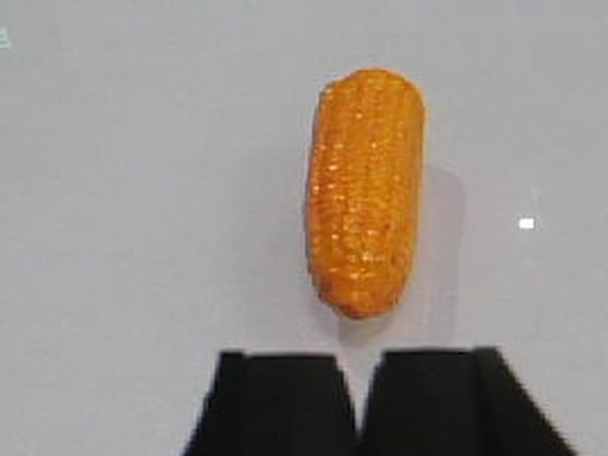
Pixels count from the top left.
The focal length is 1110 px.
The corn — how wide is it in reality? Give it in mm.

I'd say 41 mm.

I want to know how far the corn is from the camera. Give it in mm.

Roughly 396 mm.

